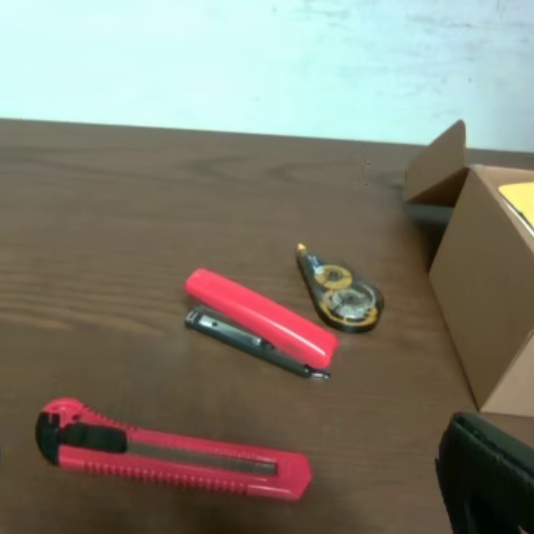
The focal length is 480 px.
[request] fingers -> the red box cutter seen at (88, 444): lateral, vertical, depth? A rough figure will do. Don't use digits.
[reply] six centimetres left, twelve centimetres down, eleven centimetres forward
